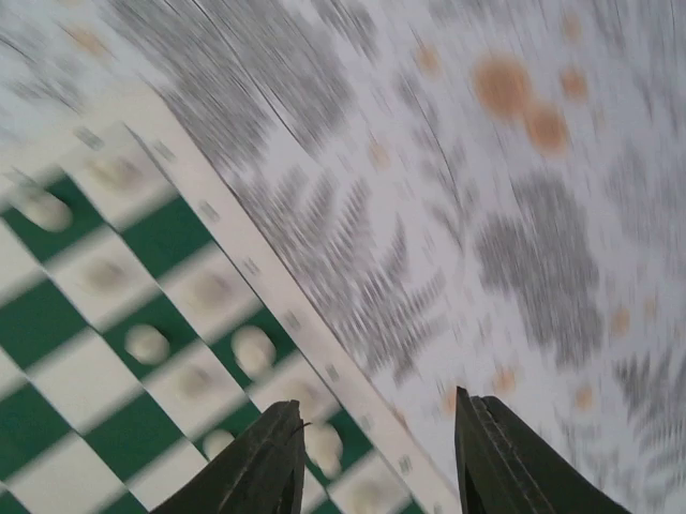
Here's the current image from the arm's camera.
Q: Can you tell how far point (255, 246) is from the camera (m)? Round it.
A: 0.26 m
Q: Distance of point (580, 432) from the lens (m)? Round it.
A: 0.30 m
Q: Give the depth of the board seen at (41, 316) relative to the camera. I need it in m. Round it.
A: 0.24 m
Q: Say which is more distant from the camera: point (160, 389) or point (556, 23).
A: point (556, 23)
